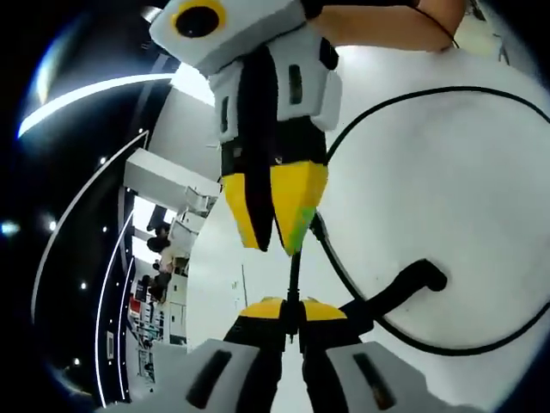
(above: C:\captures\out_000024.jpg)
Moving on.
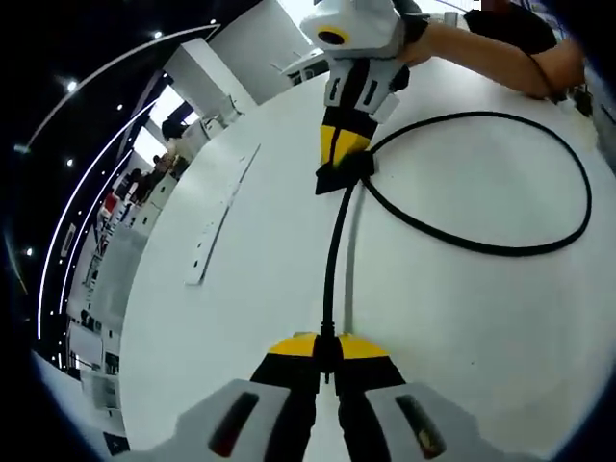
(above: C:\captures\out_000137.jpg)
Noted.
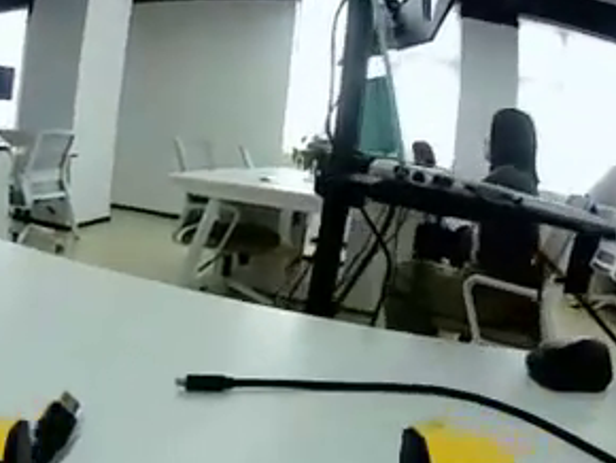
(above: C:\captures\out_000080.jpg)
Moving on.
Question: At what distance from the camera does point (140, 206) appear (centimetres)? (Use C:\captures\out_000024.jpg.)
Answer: 466.3 centimeters.

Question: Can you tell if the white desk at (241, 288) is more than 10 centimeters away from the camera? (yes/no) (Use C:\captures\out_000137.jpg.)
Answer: yes

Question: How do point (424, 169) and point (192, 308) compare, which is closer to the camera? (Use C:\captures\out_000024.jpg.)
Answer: Point (424, 169) is closer.

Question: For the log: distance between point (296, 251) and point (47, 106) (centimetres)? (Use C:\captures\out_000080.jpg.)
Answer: Somewhere around 267.0 centimeters.

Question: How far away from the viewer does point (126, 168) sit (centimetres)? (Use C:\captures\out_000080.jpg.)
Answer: Depth: 488.6 centimeters.

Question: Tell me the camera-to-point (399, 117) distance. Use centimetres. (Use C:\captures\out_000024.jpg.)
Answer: It's roughly 17.3 centimeters from the lens.

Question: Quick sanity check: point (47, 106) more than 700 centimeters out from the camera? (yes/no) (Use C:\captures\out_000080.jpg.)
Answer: no

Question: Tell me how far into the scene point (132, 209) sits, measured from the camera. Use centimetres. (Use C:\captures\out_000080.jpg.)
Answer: Somewhere near 495.4 centimeters.

